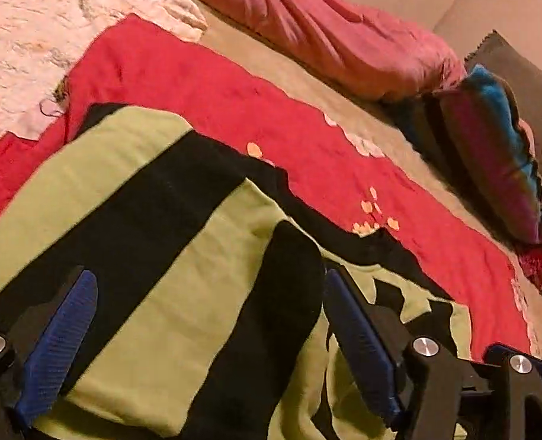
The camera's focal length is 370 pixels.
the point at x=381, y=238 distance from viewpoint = 367 millimeters
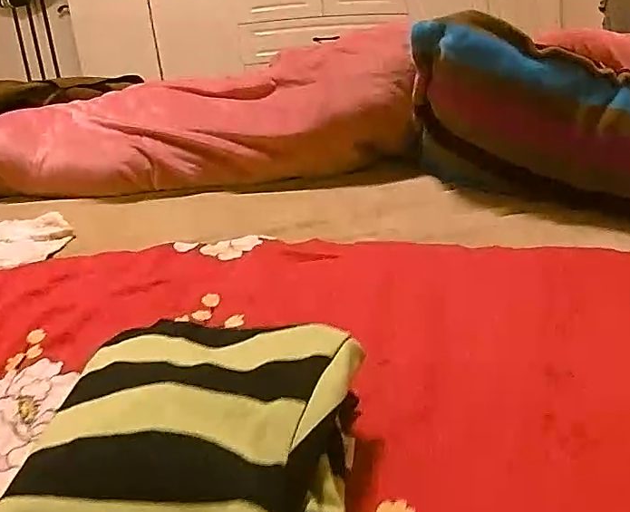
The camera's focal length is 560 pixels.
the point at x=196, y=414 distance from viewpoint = 279 millimeters
